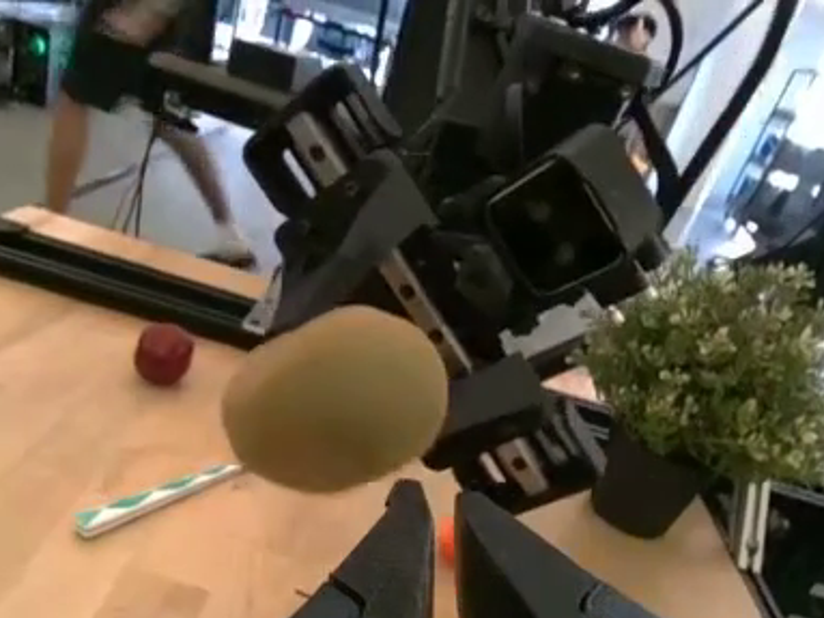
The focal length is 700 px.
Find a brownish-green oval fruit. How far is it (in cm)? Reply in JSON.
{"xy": [336, 395], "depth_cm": 17.1}
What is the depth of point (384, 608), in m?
0.07
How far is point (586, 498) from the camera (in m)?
0.57
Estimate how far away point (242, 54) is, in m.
1.04
